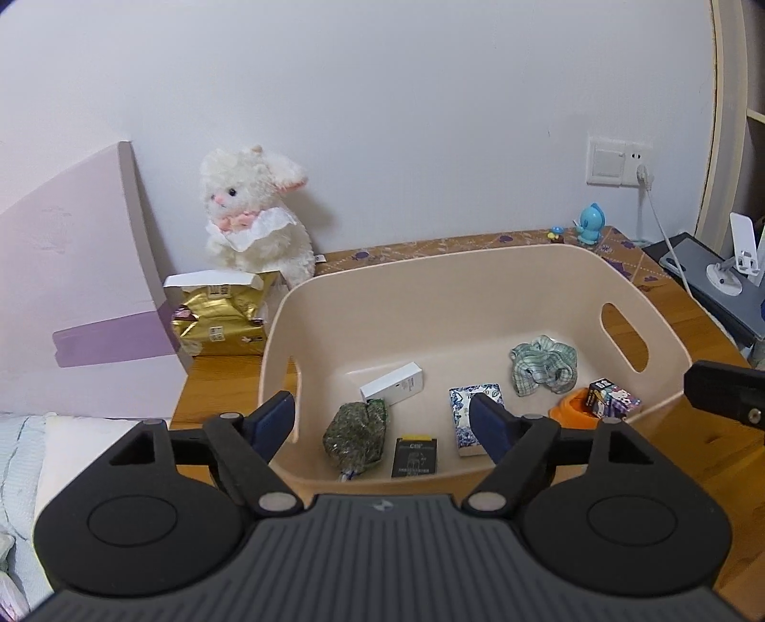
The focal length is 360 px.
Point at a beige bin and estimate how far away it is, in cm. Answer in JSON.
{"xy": [455, 314], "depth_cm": 34.7}
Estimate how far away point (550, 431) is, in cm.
8.7
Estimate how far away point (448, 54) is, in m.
0.419
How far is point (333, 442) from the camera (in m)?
0.277
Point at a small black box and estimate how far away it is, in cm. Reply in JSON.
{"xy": [415, 452], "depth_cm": 25.5}
